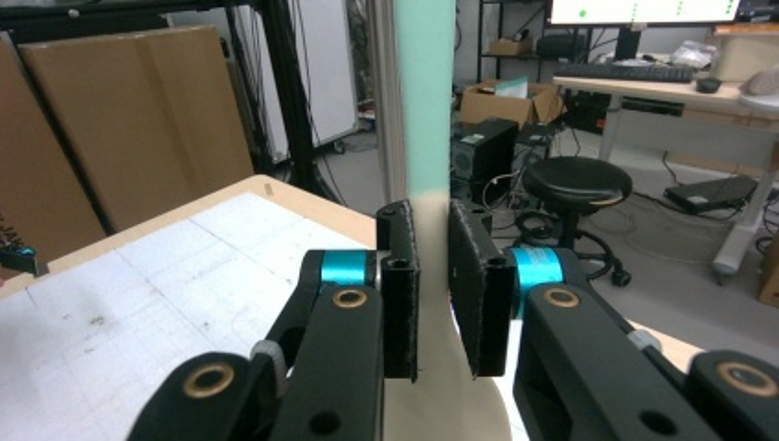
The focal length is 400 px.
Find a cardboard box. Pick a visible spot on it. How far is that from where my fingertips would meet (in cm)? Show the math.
Where the fingertips would meet: pixel (420, 243), depth ≈ 11.2 cm
Cardboard box: pixel (136, 87), depth ≈ 173.9 cm
Forward = object depth - fingertip depth = 173.9 - 11.2 = 162.7 cm
Right of the fingertips ≈ -111.4 cm
Down from the fingertips ≈ -58.9 cm
Straight-line distance = √(forward² + right² + down²) = √(162.7² + (-111.4)² + (-58.9)²) = 205.8 cm
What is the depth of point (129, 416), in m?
0.40
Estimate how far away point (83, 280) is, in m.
0.61
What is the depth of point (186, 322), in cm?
51.5
